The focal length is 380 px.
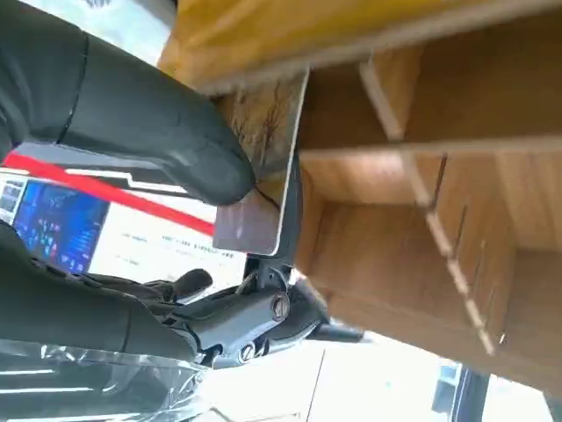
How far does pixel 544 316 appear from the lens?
0.678 ft

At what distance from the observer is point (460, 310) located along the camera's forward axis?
0.21 metres

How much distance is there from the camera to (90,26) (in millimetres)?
183

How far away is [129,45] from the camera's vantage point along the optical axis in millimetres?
192

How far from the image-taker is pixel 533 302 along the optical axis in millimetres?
211

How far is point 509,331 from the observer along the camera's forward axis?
213 millimetres
